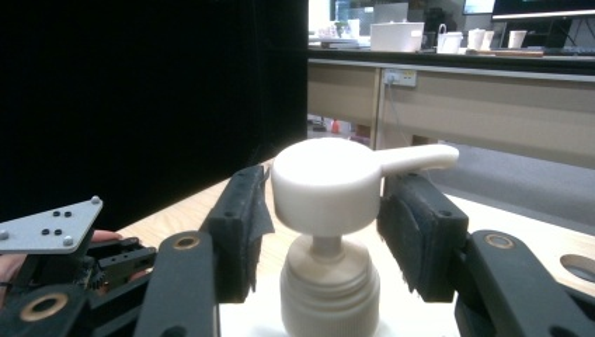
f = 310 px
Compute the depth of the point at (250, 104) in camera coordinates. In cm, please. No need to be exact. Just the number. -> 160
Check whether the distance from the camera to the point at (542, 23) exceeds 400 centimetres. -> nope
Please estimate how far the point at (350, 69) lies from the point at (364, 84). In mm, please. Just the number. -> 124
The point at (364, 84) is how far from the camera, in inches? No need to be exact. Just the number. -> 69
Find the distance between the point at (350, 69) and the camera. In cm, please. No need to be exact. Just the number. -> 177
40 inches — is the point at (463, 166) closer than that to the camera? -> nope
